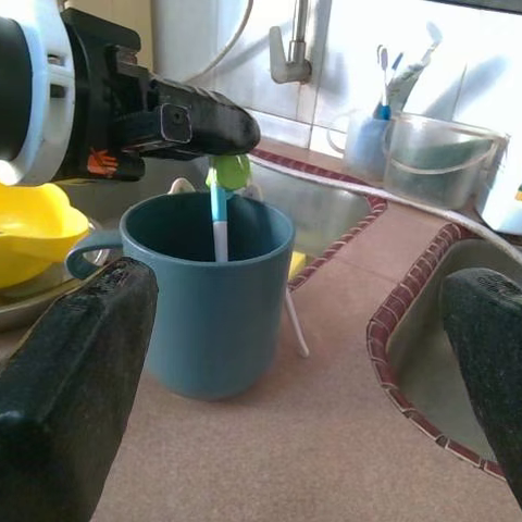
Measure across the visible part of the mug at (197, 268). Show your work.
True size ≈ 11.0 cm
Endpoints: (144, 200), (271, 363)
Size in pixels = √((271 − 144)² + (363 − 200)²) = 207 px
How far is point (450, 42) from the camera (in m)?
0.52
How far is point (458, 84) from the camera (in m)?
0.53
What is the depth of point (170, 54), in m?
0.75
